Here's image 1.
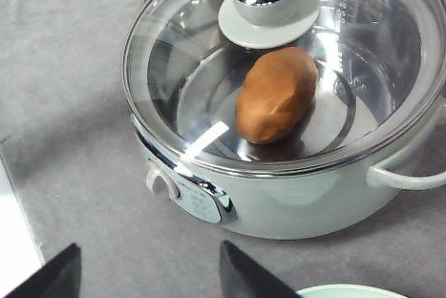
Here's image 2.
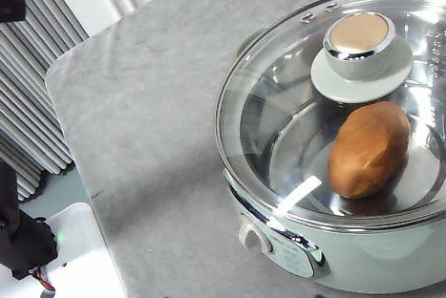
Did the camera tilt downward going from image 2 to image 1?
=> yes
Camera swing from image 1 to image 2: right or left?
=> left
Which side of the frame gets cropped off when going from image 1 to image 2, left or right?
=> right
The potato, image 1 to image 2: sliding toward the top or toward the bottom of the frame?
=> toward the bottom
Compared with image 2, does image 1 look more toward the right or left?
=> right
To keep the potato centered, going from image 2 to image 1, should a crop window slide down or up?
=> up
